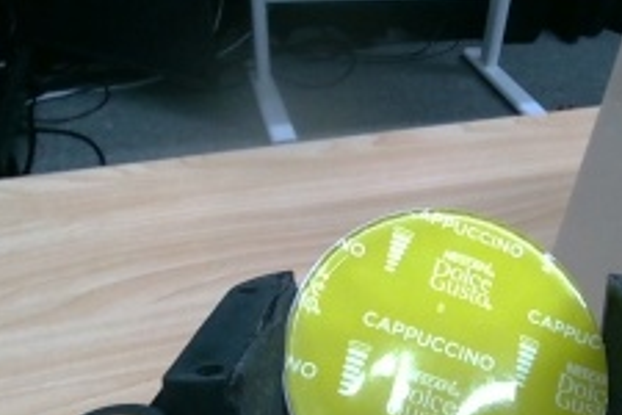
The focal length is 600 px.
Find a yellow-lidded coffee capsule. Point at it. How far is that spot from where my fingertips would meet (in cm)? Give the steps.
Where the fingertips would meet: pixel (441, 325), depth ≈ 11.4 cm
Yellow-lidded coffee capsule: pixel (443, 366), depth ≈ 8.1 cm
Forward = object depth - fingertip depth = 8.1 - 11.4 = -3.3 cm
Right of the fingertips ≈ -0.2 cm
Down from the fingertips ≈ 0.4 cm
Total distance = √(forward² + right² + down²) = √((-3.3)² + (-0.2)² + 0.4²) = 3.3 cm
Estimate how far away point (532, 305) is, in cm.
8.7
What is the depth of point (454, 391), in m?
0.081
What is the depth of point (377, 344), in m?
0.082
